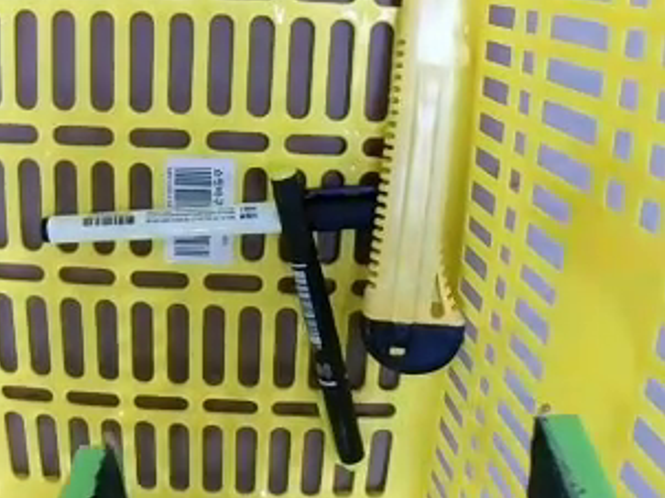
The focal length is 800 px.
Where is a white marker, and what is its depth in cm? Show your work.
Position in the image: (254, 219)
Opposite edges: (44, 231), (275, 217)
Apparent size = sqrt((275 - 44)^2 + (231 - 217)^2) = 231 px
Physical size: about 8.4 cm
Distance from the camera = focal length * physical size / apparent size = 800 * 8.4 / 231 = 29.1 cm
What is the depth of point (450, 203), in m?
0.275
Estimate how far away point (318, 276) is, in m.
0.279
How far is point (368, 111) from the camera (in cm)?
27.9
